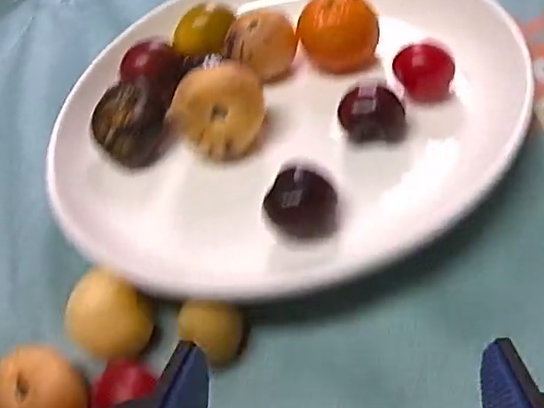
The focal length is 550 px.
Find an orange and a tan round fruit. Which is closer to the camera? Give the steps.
Orange: pixel (338, 30), depth ≈ 27.9 cm
Tan round fruit: pixel (218, 110), depth ≈ 25.3 cm
Depths: 25.3 < 27.9
Answer: tan round fruit
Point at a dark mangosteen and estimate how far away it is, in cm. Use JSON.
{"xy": [130, 123], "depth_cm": 26.4}
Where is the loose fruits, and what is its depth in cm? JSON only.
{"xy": [107, 317], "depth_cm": 20.2}
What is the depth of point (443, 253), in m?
0.228
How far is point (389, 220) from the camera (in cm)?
23.3
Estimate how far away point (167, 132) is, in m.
0.294
